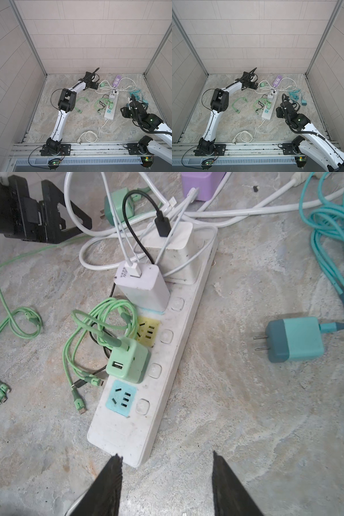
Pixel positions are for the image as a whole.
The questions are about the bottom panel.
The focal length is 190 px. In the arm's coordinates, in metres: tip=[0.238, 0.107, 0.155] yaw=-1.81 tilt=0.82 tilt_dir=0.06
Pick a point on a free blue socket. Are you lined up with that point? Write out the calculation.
Free blue socket: pixel (121, 398)
Spot straight below the gripper: (201, 440)
Gap right in the picture ≈ -0.091 m
Gap up in the picture ≈ 0.046 m
Picture right, in the arm's axes = (cos(yaw), sin(yaw)) = (cos(-1.81), sin(-1.81)) = (-0.237, -0.972)
Picture up, in the arm's axes = (-sin(yaw), cos(yaw)) = (0.972, -0.237)
Move = gap right * picture right + gap up * picture up = -0.091 * (-0.237, -0.972) + 0.046 * (0.972, -0.237) = (0.066, 0.078) m
Goal = tip + move = (0.238, 0.107) + (0.066, 0.078) = (0.304, 0.185) m
Length of the move = sqrt(0.066^2 + 0.078^2) = 0.102 m
Lined up (within 0.02 m)? 0.102 >= 0.02, so no
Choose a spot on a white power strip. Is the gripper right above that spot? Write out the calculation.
White power strip: pixel (127, 434)
Spot straight below the gripper: (201, 440)
Gap right in the picture ≈ -0.081 m
Gap up in the picture ≈ 0.008 m
Picture right, in the arm's axes = (cos(yaw), sin(yaw)) = (cos(-1.81), sin(-1.81)) = (-0.237, -0.972)
Picture up, in the arm's axes = (-sin(yaw), cos(yaw)) = (0.972, -0.237)
Move = gap right * picture right + gap up * picture up = -0.081 * (-0.237, -0.972) + 0.008 * (0.972, -0.237) = (0.027, 0.077) m
Goal = tip + move = (0.238, 0.107) + (0.027, 0.077) = (0.265, 0.184) m
Length of the move = sqrt(0.027^2 + 0.077^2) = 0.082 m
Lined up (within 0.02 m)? 0.082 >= 0.02, so no
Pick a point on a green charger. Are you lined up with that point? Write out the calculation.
Green charger: pixel (130, 359)
Spot straight below the gripper: (201, 440)
Gap right in the picture ≈ -0.058 m
Gap up in the picture ≈ 0.076 m
Picture right, in the arm's axes = (cos(yaw), sin(yaw)) = (cos(-1.81), sin(-1.81)) = (-0.237, -0.972)
Picture up, in the arm's axes = (-sin(yaw), cos(yaw)) = (0.972, -0.237)
Move = gap right * picture right + gap up * picture up = -0.058 * (-0.237, -0.972) + 0.076 * (0.972, -0.237) = (0.088, 0.038) m
Goal = tip + move = (0.238, 0.107) + (0.088, 0.038) = (0.326, 0.145) m
Length of the move = sqrt(0.088^2 + 0.038^2) = 0.096 m
Lined up (within 0.02 m)? 0.096 >= 0.02, so no
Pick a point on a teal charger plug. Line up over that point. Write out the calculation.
Teal charger plug: pixel (293, 338)
Spot straight below the gripper: (201, 440)
Gap right in the picture ≈ 0.105 m
Gap up in the picture ≈ 0.096 m
Picture right, in the arm's axes = (cos(yaw), sin(yaw)) = (cos(-1.81), sin(-1.81)) = (-0.237, -0.972)
Picture up, in the arm's axes = (-sin(yaw), cos(yaw)) = (0.972, -0.237)
Move = gap right * picture right + gap up * picture up = 0.105 * (-0.237, -0.972) + 0.096 * (0.972, -0.237) = (0.068, -0.125) m
Goal = tip + move = (0.238, 0.107) + (0.068, -0.125) = (0.306, -0.018) m
Length of the move = sqrt(0.068^2 + (-0.125)^2) = 0.142 m
Lined up before moving (within 0.02 m)? 0.142 >= 0.02, so no
